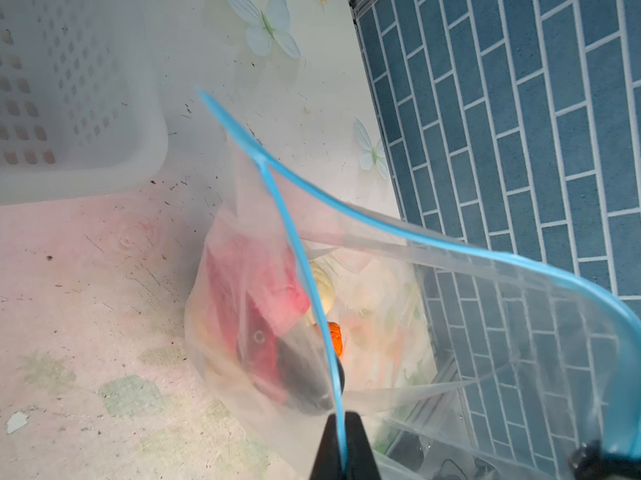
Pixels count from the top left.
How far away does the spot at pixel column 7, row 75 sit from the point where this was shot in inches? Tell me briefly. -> Close to 9.1 in.
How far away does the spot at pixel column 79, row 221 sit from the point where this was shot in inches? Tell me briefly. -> Close to 9.5 in.
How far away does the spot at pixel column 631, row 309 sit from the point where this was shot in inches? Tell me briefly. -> Close to 15.6 in.
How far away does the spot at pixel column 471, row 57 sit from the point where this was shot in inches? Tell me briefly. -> Close to 19.0 in.
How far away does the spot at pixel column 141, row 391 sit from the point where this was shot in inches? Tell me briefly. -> Close to 9.8 in.
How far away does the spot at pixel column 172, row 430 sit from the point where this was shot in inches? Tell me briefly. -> Close to 10.2 in.
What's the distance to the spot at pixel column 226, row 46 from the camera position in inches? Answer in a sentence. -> It's 14.0 in away.
